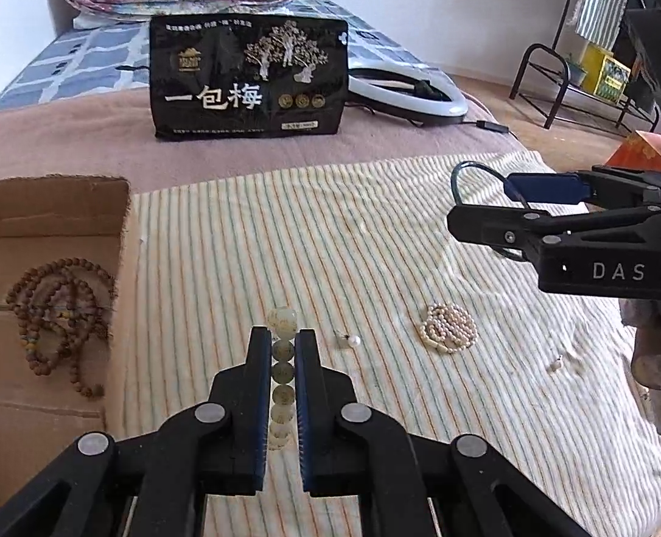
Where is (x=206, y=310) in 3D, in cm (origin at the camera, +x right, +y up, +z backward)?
(-9.0, -3.1, -26.4)

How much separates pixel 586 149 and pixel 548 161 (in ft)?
1.83

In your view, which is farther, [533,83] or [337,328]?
[533,83]

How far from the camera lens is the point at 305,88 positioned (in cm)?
41.2

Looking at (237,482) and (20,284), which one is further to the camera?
(20,284)

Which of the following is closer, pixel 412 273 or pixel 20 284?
pixel 20 284

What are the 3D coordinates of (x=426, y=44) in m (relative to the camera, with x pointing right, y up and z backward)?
(0.544, 1.155, -1.685)

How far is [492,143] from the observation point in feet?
1.81

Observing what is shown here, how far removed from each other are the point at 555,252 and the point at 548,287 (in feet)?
0.05

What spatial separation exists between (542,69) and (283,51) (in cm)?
190.9

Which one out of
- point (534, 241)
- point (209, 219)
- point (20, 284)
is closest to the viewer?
point (534, 241)

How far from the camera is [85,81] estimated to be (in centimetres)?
51.1

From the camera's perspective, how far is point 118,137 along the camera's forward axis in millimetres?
392

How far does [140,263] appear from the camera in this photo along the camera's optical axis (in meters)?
0.28

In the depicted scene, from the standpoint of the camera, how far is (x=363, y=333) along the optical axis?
27.8 centimetres

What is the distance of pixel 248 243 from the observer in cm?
31.5

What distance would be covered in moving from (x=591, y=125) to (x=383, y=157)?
7.957 ft

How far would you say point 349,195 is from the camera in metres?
0.38

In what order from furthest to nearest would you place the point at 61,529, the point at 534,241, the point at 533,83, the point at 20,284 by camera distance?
the point at 533,83 → the point at 20,284 → the point at 534,241 → the point at 61,529

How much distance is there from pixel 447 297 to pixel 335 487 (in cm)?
27.1

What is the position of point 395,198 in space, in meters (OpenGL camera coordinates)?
(0.071, 0.074, -0.393)

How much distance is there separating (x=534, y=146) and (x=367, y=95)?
1276 mm

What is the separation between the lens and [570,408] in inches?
10.36
